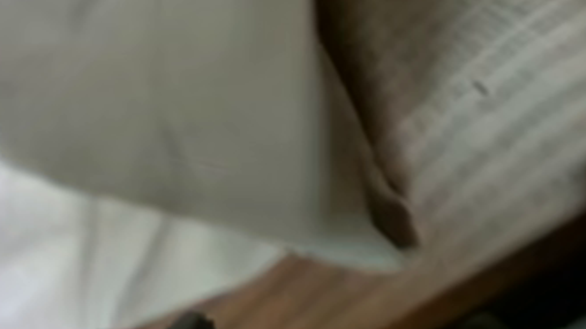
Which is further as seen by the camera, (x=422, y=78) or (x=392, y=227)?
(x=392, y=227)

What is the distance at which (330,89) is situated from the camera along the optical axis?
12.0cm

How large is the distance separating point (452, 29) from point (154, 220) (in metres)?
0.082

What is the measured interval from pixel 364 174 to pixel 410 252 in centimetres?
2.7

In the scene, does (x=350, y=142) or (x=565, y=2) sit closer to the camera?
(x=565, y=2)

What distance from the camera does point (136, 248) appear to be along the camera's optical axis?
146 mm

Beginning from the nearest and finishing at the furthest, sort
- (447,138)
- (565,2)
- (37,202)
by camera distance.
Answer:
(565,2), (447,138), (37,202)

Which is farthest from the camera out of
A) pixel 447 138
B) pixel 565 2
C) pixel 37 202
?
pixel 37 202

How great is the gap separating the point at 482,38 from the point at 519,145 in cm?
2.7

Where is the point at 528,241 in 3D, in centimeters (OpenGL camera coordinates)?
(5.1, -1.7, -12.1)

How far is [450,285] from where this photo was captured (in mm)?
148

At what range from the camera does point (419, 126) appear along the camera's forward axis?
12.3 cm

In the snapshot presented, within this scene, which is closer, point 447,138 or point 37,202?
point 447,138

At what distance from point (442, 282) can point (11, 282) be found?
0.365ft

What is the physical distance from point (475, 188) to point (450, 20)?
4.2 cm

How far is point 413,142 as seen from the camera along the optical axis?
12.6 cm

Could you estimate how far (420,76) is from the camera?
0.116m

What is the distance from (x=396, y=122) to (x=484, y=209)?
1.26 inches

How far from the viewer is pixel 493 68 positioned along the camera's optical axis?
113 millimetres

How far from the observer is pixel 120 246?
0.146 meters

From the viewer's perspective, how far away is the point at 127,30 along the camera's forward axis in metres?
0.120

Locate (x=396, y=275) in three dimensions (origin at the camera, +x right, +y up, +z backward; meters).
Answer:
(0.027, -0.029, -0.149)

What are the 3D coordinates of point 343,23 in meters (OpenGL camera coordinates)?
(0.010, 0.028, -0.112)
